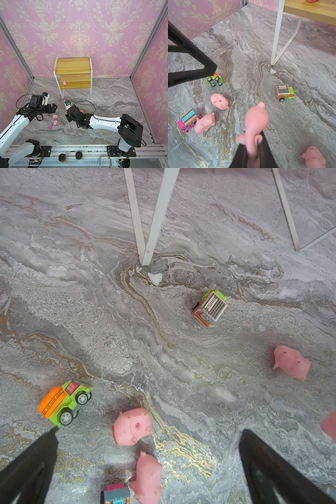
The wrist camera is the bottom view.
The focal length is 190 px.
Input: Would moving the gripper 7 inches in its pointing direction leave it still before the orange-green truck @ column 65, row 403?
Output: No.
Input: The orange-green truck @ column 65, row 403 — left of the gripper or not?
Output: Yes.
